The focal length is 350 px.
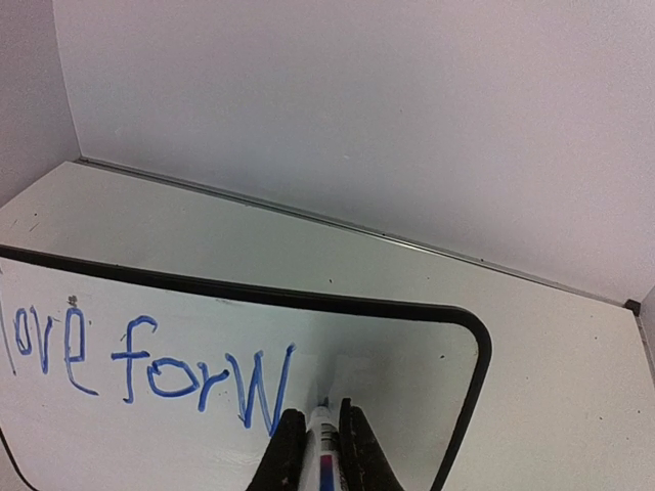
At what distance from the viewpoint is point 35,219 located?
472 mm

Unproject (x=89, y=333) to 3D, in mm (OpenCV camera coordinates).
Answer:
(-104, 39, 133)

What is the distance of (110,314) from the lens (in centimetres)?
13.0

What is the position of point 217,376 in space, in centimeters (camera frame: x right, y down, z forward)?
(-4.2, 5.3, 13.5)

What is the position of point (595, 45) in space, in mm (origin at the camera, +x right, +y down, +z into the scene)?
(299, -220, 257)

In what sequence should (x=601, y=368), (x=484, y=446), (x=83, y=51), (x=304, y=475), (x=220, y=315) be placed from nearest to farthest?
1. (x=304, y=475)
2. (x=220, y=315)
3. (x=484, y=446)
4. (x=601, y=368)
5. (x=83, y=51)

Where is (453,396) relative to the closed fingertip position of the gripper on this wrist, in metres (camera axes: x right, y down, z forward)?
(0.053, 0.010, 0.036)

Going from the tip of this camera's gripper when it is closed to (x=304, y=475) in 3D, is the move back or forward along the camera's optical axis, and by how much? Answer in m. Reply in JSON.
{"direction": "back", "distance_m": 0.026}

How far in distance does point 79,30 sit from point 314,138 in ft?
1.685

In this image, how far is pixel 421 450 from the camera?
137 mm

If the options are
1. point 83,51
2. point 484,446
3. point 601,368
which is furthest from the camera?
point 83,51

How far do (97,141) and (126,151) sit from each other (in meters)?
0.095

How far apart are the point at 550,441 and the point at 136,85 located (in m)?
0.764

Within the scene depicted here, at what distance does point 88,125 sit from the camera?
2.002 ft

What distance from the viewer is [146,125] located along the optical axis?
556 mm

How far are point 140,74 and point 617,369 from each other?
83.8 cm

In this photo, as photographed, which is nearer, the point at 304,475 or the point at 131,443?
the point at 304,475

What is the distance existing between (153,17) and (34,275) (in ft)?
1.582

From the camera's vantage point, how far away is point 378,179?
474 millimetres

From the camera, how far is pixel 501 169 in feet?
1.304

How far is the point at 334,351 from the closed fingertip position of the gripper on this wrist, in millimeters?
38

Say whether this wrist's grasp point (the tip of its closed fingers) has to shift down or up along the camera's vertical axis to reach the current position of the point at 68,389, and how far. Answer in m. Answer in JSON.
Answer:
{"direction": "down", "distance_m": 0.023}

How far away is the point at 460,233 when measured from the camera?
1.575 feet

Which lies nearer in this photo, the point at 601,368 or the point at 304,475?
the point at 304,475

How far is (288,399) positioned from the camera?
13.6 cm

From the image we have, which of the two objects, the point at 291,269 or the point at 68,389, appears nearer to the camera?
the point at 68,389
